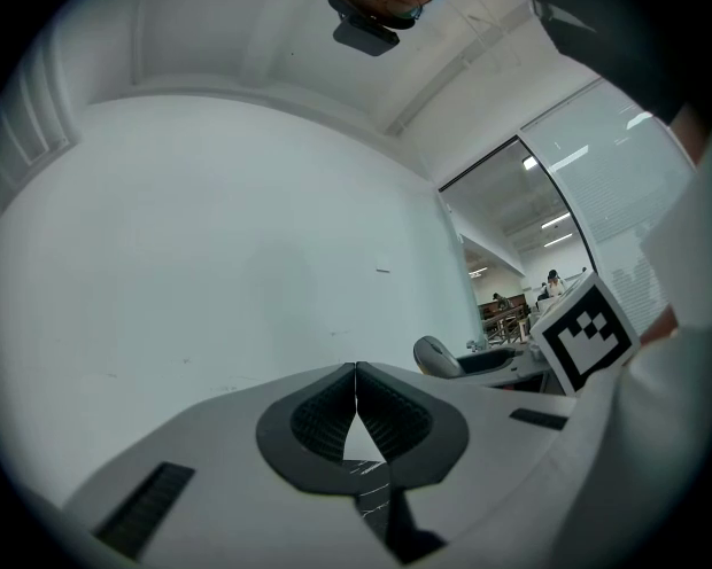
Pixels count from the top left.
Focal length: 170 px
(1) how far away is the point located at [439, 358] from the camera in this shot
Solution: Roughly 181 millimeters.
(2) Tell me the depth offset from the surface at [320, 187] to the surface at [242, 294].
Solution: Roughly -282 millimeters.
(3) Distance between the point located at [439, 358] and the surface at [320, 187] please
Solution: Roughly 865 millimeters.
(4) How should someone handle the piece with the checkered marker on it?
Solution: Hold its edges, keeping the pattern clean and uncovered.
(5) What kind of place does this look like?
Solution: An office-like indoor space with white walls.
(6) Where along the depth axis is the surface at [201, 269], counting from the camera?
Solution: Roughly 439 millimeters.
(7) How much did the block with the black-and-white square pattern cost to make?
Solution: Can't tell from a photo.
